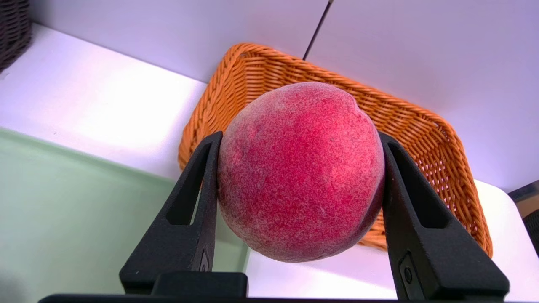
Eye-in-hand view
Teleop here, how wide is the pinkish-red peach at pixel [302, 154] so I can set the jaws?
61 mm
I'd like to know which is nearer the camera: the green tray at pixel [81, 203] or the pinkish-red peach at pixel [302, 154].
the pinkish-red peach
